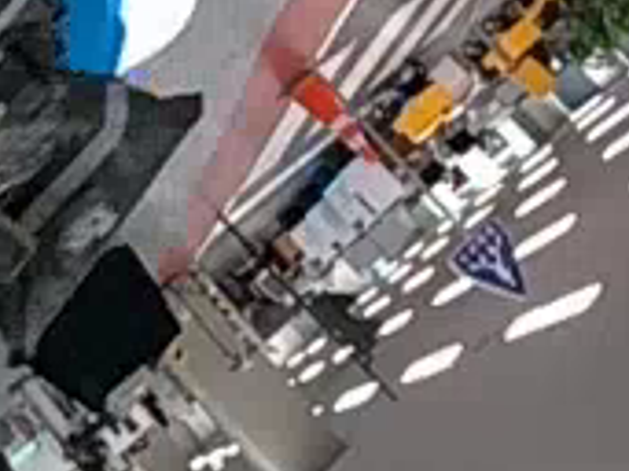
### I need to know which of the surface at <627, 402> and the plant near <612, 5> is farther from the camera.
The plant near <612, 5>.

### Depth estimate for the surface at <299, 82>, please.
5.10 meters.

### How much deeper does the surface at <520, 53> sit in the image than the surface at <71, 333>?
4.62 meters.

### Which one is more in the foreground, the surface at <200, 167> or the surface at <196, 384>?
The surface at <200, 167>.

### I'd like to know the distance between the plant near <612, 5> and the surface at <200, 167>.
6.53 meters.

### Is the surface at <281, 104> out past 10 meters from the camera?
No.

